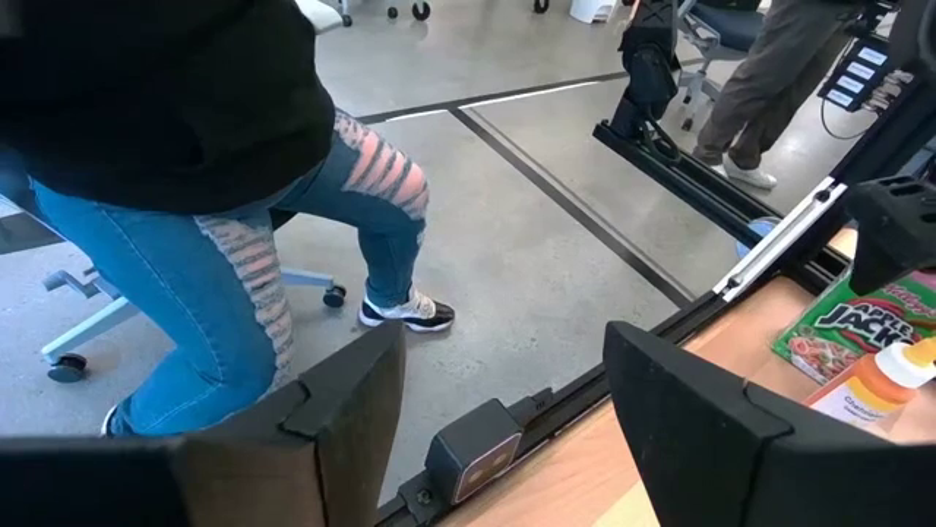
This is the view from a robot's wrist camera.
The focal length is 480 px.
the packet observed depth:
0.371 m
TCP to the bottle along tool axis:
0.173 m
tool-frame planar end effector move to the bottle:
0.264 m to the right and 0.137 m down
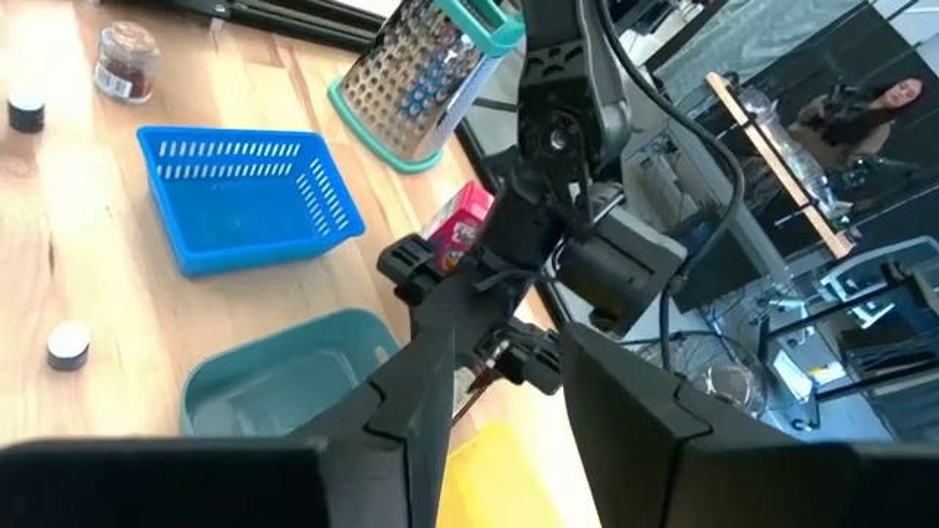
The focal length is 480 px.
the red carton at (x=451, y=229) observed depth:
0.443 m
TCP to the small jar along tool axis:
0.313 m
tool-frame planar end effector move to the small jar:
0.280 m to the left and 0.080 m up
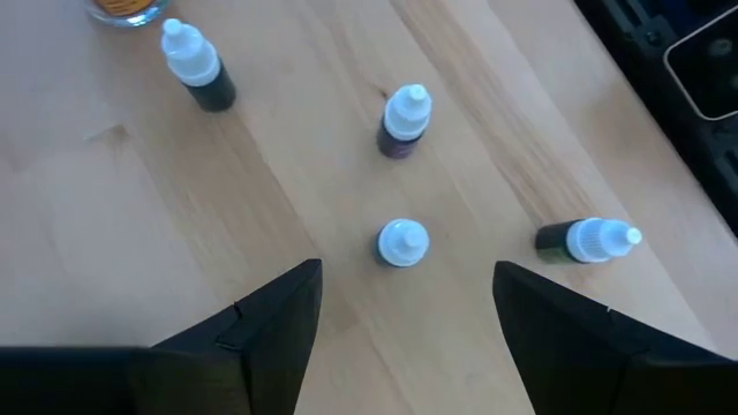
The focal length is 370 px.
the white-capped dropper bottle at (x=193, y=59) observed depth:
0.135 m
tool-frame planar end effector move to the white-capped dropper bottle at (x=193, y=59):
0.075 m to the left and 0.061 m up
